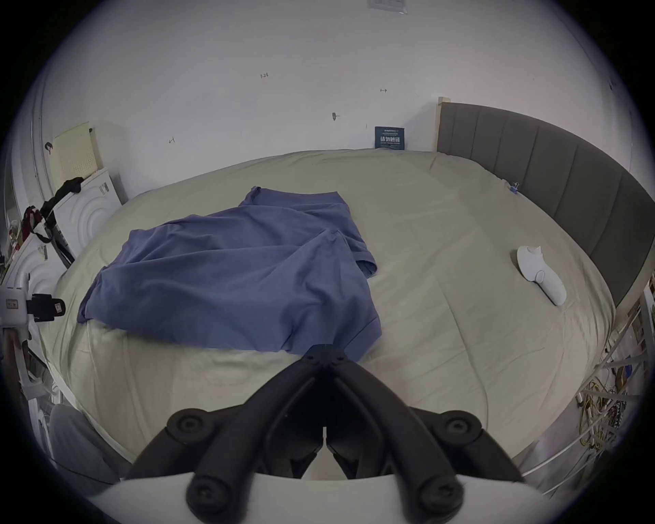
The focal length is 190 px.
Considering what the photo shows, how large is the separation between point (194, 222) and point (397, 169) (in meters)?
0.587

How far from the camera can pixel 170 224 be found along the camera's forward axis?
360 millimetres

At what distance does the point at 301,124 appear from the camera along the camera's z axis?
84.7cm

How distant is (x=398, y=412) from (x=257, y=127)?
1164 mm

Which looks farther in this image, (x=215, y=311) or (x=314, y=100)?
(x=314, y=100)

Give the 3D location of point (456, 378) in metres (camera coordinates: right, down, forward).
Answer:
(0.128, 0.116, 0.142)

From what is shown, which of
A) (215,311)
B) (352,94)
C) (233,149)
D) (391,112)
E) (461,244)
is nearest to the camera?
(215,311)

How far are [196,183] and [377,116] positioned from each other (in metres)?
0.979

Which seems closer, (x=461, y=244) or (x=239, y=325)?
(x=239, y=325)

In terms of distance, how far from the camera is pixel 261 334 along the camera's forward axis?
0.567 ft

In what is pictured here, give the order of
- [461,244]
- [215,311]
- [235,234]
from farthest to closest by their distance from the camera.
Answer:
[235,234] > [461,244] > [215,311]

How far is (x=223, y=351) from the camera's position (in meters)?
0.178

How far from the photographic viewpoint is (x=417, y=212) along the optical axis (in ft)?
1.149

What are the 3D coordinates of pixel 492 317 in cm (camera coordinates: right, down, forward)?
(21.0, 7.0, 18.1)

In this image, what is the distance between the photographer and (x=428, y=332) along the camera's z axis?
7.29 inches

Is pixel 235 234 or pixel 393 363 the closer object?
pixel 393 363

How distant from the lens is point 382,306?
0.216 metres

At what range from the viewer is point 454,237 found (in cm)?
29.0

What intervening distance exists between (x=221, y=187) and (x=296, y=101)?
2.074 ft

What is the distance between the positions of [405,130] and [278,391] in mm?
1232

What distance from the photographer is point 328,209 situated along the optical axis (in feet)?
1.118

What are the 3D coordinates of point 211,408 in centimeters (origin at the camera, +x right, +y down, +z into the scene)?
(-11.6, 14.7, 13.4)

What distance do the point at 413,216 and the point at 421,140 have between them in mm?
938
